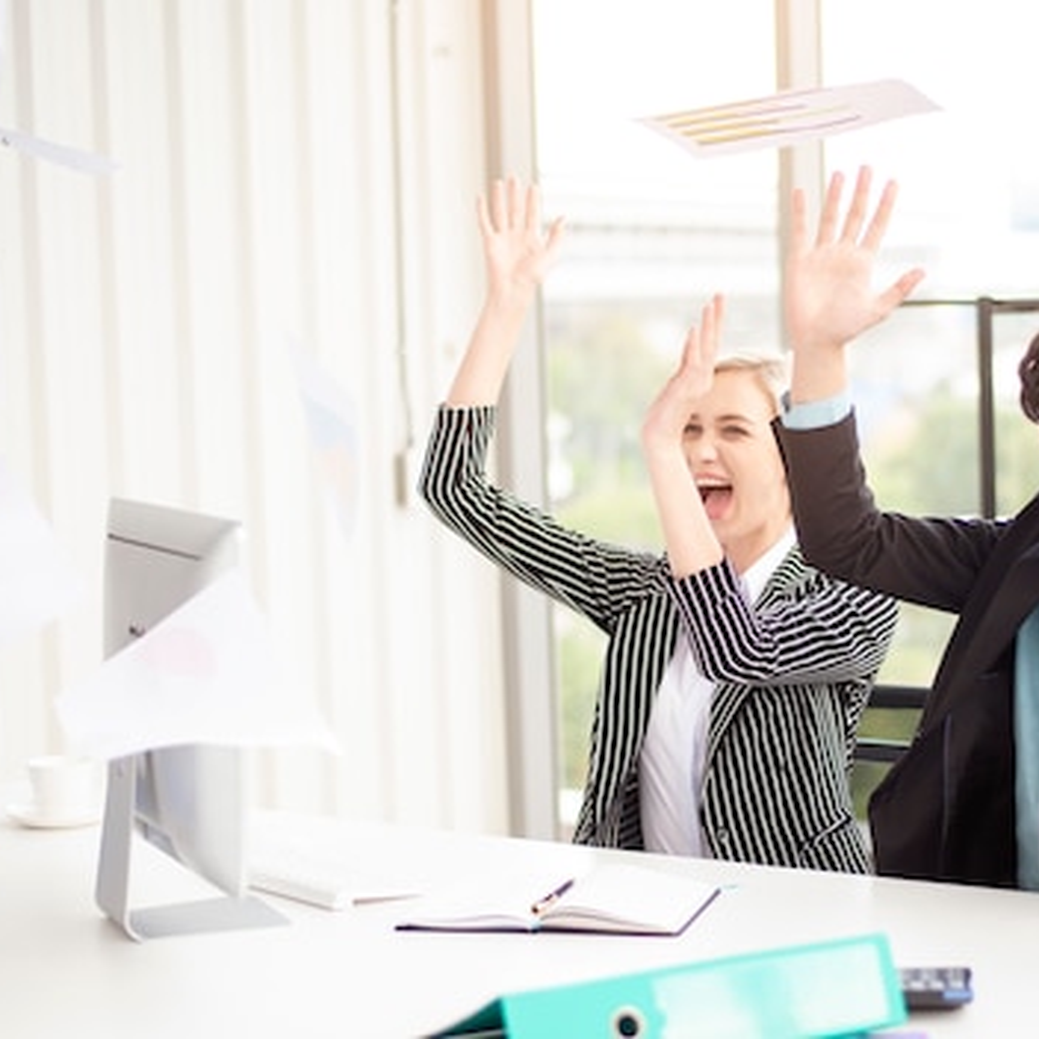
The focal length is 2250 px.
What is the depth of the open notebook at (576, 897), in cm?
243.6
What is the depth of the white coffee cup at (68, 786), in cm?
294.5
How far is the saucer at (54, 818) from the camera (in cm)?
296.2
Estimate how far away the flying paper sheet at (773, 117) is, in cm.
255.5
